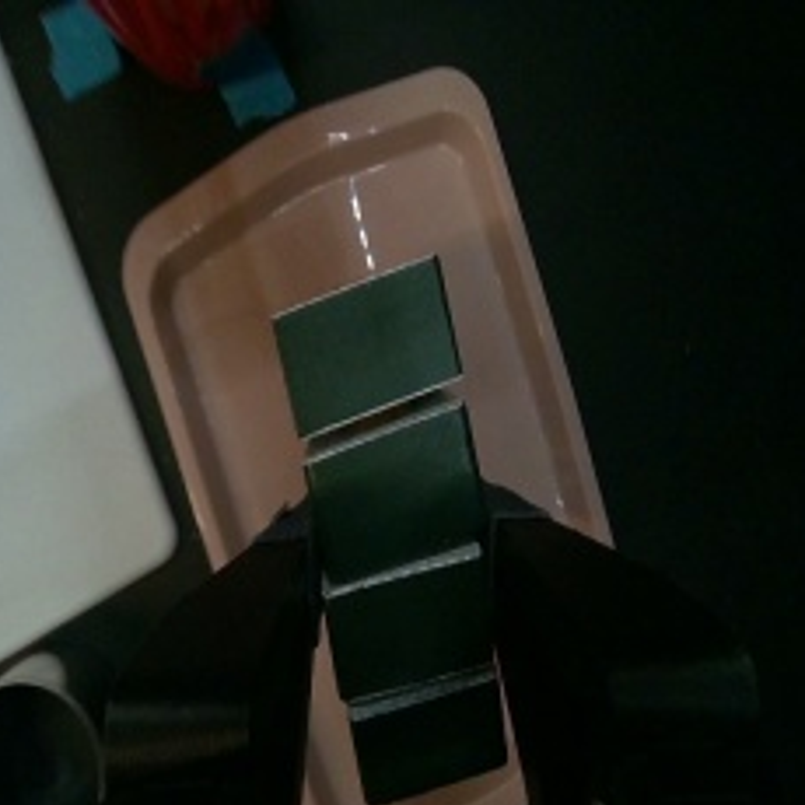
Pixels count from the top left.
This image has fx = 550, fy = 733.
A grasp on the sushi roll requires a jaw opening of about 3.6 cm.
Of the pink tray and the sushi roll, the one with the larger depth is the pink tray.
